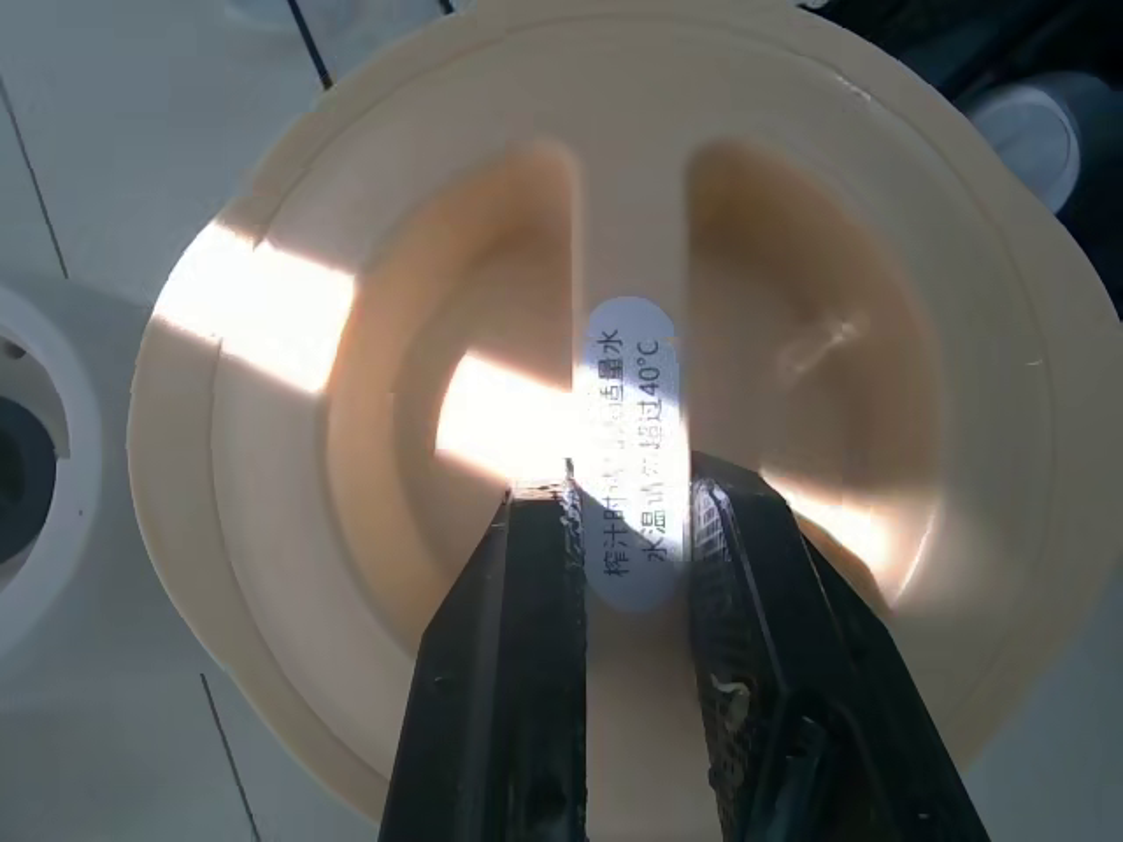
Operator: Compute the real length of the small white oval sticker. (in centimeters)
Robot: about 4.2 cm
Operator: Ignore everything else; how wide is the small white oval sticker, in centimeters?
Robot: about 1.4 cm
Operator: How far off is the pale-yellow round lid from whoever took this picture, in centimeters?
Robot: about 10.6 cm
